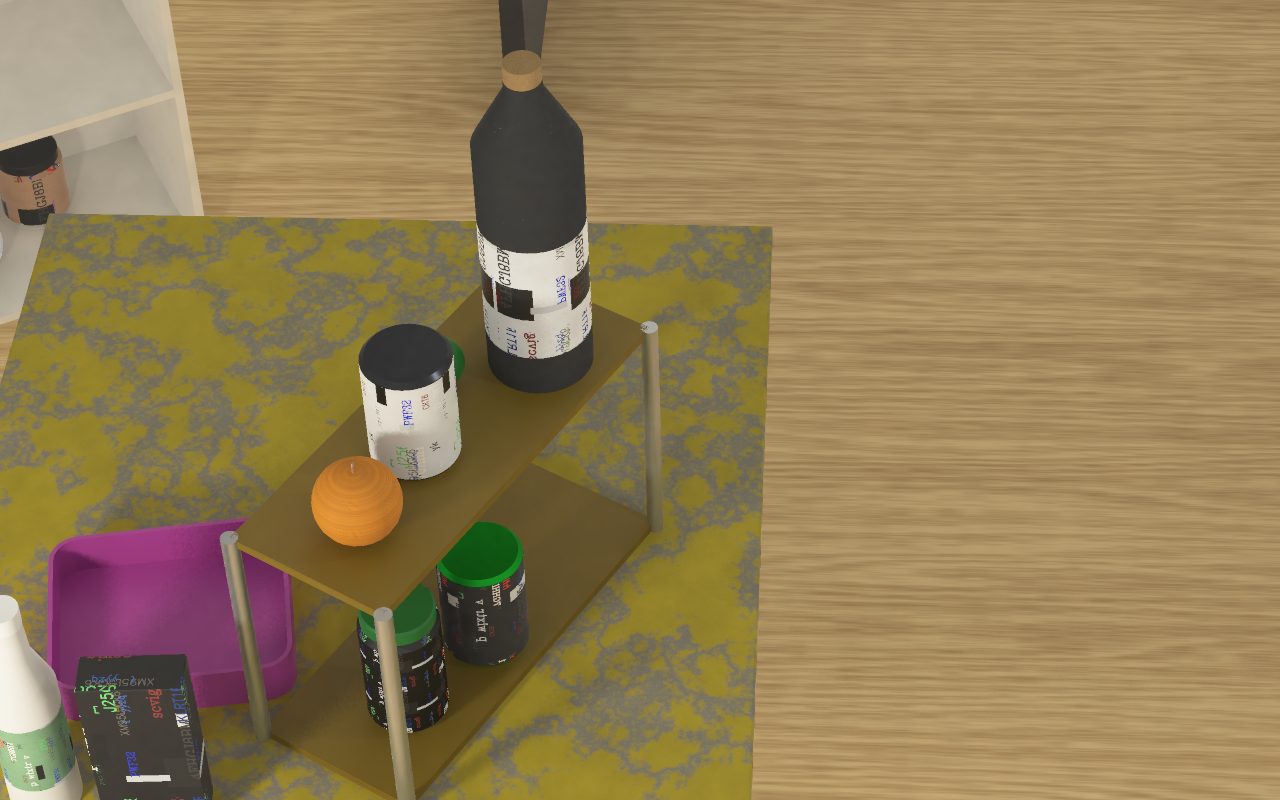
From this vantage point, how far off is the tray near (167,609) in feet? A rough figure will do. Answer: Estimated at 9 feet.
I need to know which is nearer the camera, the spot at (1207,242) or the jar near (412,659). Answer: The closer one is the jar near (412,659).
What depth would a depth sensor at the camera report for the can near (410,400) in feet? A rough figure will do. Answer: That's 8 feet.
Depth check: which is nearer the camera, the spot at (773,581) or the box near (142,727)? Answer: It's the box near (142,727).
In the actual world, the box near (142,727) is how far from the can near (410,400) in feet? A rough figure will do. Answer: About 1 foot apart.
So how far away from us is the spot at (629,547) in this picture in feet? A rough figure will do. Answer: Estimated at 9 feet.
